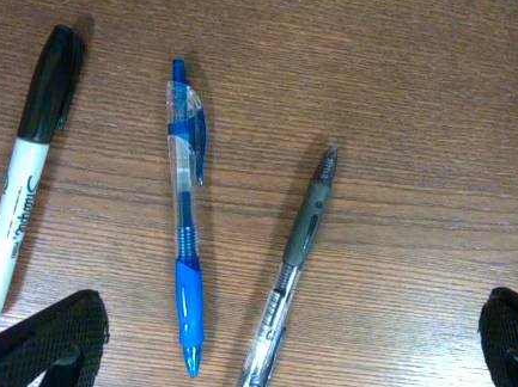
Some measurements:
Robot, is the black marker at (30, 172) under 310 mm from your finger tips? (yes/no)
yes
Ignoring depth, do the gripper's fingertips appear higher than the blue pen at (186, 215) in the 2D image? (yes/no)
No.
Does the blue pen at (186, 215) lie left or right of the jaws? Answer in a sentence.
To center on the blue pen at (186, 215), the arm must translate left.
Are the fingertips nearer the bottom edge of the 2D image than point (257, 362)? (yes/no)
No.
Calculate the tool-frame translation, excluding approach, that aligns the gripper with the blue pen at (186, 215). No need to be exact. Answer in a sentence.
In the tool frame, pointing the fingers straight at the blue pen at (186, 215) calls for a shift of 0.05 m to the left and 0.02 m down.
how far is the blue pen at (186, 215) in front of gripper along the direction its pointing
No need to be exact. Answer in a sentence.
The along-axis distance from the fingertips to the blue pen at (186, 215) works out to 0.08 m.
